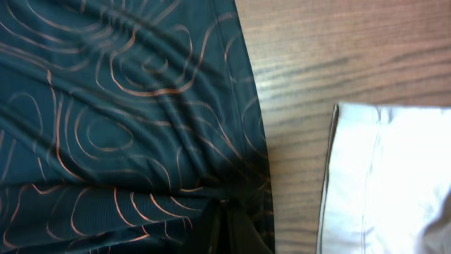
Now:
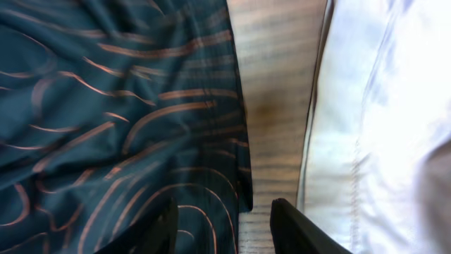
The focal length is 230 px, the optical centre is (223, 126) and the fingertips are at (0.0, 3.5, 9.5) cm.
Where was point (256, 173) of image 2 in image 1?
[279, 234]
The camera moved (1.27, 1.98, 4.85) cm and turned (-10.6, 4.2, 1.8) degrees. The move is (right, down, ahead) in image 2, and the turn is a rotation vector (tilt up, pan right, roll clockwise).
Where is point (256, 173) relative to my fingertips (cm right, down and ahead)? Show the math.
Match in image 1: (279, 234)
Lens distortion: small, but there's too little parallax to triangulate reliably
Depth by eye ≈ 14.4 cm
Right of the camera = (x − centre x) × depth / focal length = (256 − 223) × 14.4 / 230 = 2.1 cm
Down from the camera = (y − centre y) × depth / focal length = (173 − 126) × 14.4 / 230 = 2.9 cm
From the fingertips = (right, down, depth) − fingertips = (2.1, 2.9, 14.4) − (0.0, 3.5, 9.5) = (2.1, -0.6, 4.9) cm
Between the fingers? no
